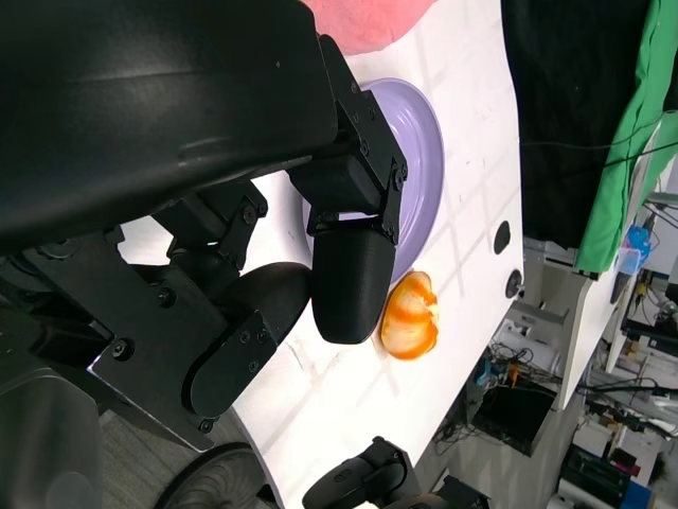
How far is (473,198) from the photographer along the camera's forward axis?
23.20 inches

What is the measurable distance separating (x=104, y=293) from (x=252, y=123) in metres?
0.041

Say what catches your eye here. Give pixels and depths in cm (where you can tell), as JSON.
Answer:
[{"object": "plate", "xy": [424, 160], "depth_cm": 45.2}, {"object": "doll", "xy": [364, 20]}]

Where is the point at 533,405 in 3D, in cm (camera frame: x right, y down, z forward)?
(114.8, 92.0, 254.1)

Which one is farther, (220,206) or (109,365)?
(220,206)

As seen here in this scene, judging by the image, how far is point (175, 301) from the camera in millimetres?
88

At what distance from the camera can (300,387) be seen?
0.414 metres

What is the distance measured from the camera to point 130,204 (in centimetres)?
6.4

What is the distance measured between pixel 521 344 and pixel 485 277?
2.036 m

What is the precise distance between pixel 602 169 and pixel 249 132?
3.188ft

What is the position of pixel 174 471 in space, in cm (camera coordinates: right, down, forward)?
(-42.2, 53.7, 103.1)

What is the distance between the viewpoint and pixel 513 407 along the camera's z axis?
256.1 cm

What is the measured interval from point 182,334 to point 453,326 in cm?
61.2

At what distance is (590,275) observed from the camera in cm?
107.2

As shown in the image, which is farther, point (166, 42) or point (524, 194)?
point (524, 194)

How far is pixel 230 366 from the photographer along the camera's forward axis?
96mm

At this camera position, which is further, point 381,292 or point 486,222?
point 486,222

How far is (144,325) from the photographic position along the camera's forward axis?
0.082 m
